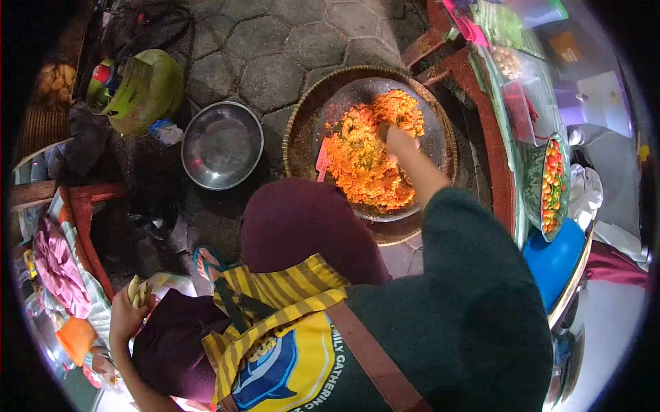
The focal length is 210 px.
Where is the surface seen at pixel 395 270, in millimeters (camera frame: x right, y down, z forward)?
(237, 235, 752)

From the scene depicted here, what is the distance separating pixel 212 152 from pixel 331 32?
1.833 ft

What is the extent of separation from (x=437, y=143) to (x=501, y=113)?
0.250 metres

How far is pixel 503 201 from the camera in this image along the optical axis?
1.369 feet

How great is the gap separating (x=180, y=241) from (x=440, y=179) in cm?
76.3

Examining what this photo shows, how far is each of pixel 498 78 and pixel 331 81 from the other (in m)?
0.464

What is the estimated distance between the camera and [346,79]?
550 millimetres

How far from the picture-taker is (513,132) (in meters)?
0.343

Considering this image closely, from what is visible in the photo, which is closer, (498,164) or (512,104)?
(512,104)

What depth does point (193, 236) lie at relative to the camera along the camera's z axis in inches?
22.18

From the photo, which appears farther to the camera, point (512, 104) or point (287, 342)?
point (512, 104)

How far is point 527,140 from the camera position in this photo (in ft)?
1.061

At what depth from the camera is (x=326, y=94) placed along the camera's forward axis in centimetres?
55.4

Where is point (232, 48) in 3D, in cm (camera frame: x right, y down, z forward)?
(-32.8, -52.1, 48.3)

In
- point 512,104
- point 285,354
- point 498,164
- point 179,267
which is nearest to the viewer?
point 285,354

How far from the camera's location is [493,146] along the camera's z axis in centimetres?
40.3

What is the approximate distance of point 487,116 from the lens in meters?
0.385

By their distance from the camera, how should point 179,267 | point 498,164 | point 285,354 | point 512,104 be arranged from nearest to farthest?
1. point 285,354
2. point 512,104
3. point 498,164
4. point 179,267

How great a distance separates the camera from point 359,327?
0.182m

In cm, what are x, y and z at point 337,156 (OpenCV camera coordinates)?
(1.0, -13.7, 54.6)

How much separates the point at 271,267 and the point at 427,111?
23.18 inches

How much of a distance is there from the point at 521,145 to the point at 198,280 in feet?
3.483
